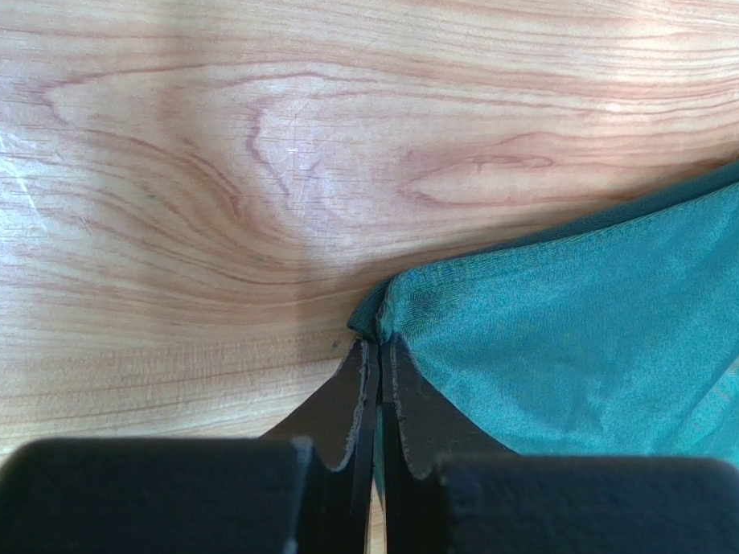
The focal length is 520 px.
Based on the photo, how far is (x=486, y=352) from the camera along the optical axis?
0.567ft

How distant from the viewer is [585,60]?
0.477 ft

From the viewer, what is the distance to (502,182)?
15.1 cm

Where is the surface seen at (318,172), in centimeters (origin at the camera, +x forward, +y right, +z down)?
(12.8, -1.2, -2.6)

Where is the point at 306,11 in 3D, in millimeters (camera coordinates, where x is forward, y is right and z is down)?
(114, -14, -58)

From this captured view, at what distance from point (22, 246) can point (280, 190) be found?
0.056 metres

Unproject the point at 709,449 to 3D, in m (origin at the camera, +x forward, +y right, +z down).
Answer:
(0.263, 0.176, 0.089)

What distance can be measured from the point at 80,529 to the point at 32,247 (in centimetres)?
10.0

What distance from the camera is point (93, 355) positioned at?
12.5 centimetres

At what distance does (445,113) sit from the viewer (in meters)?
0.135

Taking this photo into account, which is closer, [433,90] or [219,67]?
[219,67]

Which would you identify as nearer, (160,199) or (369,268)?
(160,199)

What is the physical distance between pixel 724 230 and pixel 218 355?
0.620 ft

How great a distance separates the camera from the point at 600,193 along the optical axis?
16.7 centimetres

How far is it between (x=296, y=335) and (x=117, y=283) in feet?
0.154

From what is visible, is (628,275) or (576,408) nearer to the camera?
(628,275)

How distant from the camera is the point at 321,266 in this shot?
0.139m

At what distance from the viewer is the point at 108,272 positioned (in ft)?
0.390

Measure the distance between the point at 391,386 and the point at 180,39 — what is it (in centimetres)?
8.2

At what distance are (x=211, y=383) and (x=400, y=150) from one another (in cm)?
7.9

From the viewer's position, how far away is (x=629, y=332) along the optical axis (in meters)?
0.199

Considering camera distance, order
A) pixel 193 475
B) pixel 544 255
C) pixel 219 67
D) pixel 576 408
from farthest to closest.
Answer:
pixel 576 408 > pixel 544 255 > pixel 219 67 > pixel 193 475

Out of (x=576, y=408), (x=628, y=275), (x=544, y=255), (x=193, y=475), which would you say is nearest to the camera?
(x=193, y=475)
